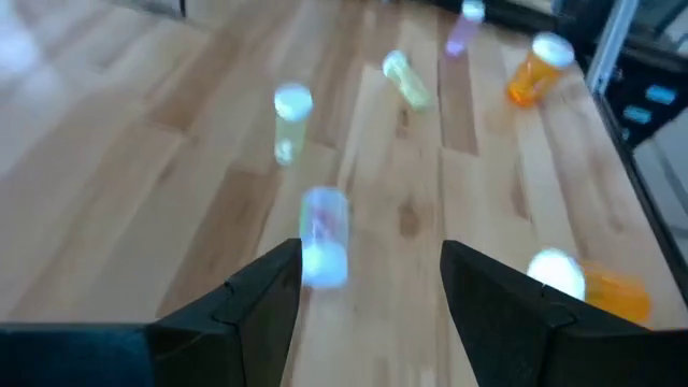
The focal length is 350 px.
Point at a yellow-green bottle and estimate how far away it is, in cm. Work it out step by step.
Location: (398, 70)
Edge pixels: (388, 55), (422, 108)
Size in the image = sqrt((422 - 388)^2 + (108 - 55)^2) = 63 px
True size: about 7.2 cm
Depth = focal length * true size / size in the image = 350 * 7.2 / 63 = 40.0 cm
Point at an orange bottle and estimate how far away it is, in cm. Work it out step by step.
Location: (550, 58)
Edge pixels: (526, 59), (554, 83)
Size in the image = sqrt((554 - 526)^2 + (83 - 59)^2) = 37 px
True size: about 4.3 cm
Depth = focal length * true size / size in the image = 350 * 4.3 / 37 = 40.7 cm
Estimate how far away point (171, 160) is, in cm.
27.1
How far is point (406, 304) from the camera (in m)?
0.245
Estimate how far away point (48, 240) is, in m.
0.218
